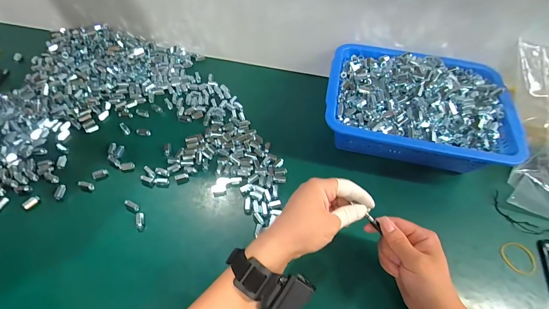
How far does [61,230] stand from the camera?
0.432 metres

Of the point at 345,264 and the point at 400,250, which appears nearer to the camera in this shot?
the point at 400,250

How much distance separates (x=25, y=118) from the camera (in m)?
0.521

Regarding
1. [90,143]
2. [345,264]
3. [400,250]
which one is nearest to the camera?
[400,250]

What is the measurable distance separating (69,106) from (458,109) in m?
0.710

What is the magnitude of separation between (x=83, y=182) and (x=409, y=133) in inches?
20.86

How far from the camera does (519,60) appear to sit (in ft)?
1.497

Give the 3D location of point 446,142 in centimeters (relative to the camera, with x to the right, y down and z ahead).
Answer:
(26.7, -1.9, 43.3)

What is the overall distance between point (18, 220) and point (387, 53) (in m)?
0.699

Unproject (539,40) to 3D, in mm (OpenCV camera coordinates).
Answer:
(450, -194, 475)

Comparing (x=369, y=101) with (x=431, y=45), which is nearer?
(x=369, y=101)

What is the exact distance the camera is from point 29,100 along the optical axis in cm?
54.1

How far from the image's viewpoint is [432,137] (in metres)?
0.431

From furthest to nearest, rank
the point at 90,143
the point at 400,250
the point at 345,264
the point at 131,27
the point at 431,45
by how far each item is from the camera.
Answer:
the point at 131,27, the point at 431,45, the point at 90,143, the point at 345,264, the point at 400,250

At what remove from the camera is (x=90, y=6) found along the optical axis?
62.5cm

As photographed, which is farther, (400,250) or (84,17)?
(84,17)

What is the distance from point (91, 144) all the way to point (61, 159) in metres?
0.052

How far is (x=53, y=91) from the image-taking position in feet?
1.823

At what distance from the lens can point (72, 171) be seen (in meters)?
0.475

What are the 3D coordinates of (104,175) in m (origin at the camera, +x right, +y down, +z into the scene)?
(-0.288, 0.035, 0.473)

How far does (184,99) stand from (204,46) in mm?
154

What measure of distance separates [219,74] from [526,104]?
590mm

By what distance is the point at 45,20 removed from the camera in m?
0.689
